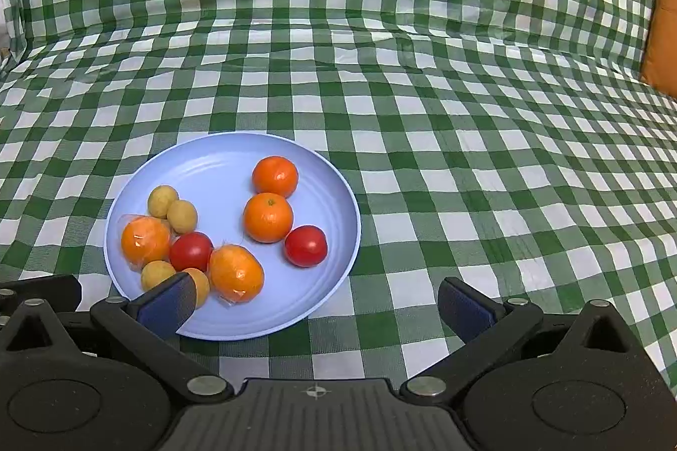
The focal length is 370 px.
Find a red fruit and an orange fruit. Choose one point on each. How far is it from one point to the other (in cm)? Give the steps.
Red fruit: pixel (305, 243), depth ≈ 26.3 cm
Orange fruit: pixel (266, 214), depth ≈ 27.4 cm
Offset across the image ≈ 3.5 cm
Depth offset = 27.4 − 26.3 = 1.1 cm
Total distance = √(offset across the image² + depth offset²) = √(3.5² + 1.1²) = 3.7 cm
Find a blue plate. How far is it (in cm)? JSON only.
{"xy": [211, 169], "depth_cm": 33.2}
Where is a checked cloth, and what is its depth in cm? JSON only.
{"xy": [440, 25], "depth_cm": 59.8}
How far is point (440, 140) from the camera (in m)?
0.398
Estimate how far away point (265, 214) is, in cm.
27.4
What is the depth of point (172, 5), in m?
0.541
